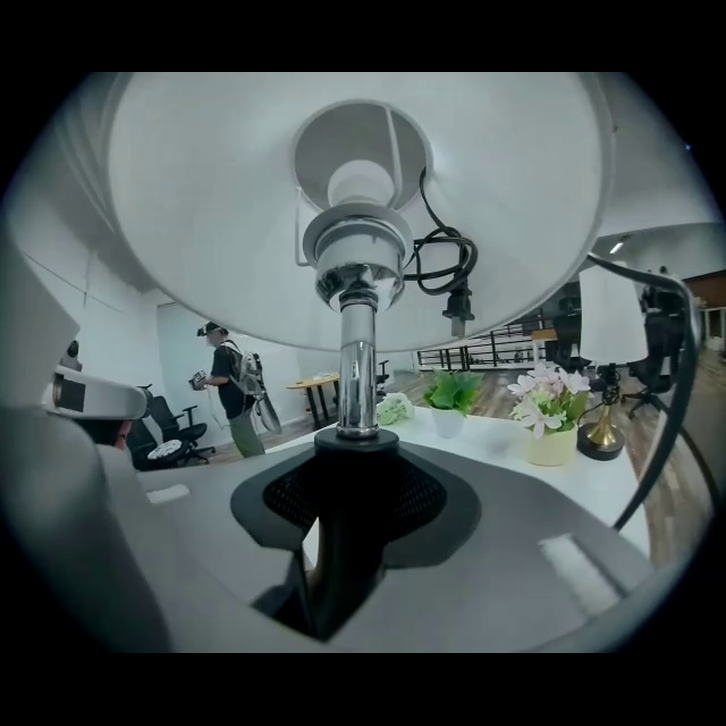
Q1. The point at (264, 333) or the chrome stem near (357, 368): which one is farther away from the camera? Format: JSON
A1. {"value": "point at (264, 333)"}

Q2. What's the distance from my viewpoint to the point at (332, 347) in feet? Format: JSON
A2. {"value_ft": 0.5}

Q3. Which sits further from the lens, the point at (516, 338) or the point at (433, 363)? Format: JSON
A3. {"value": "point at (433, 363)"}

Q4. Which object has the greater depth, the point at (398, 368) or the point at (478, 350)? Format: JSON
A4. {"value": "point at (398, 368)"}

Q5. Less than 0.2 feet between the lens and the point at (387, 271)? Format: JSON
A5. {"value": false}

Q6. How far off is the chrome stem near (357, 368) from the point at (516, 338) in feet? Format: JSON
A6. {"value_ft": 13.8}

